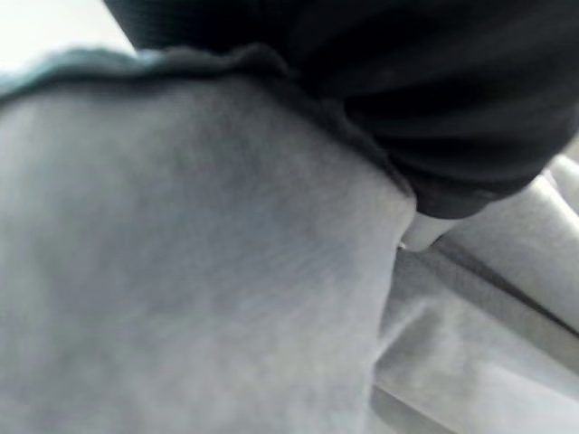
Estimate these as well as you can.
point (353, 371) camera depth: 7.8 cm
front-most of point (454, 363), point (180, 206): point (180, 206)
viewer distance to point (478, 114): 5.3 cm
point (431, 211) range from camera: 8.4 cm
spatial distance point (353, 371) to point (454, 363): 4.9 cm
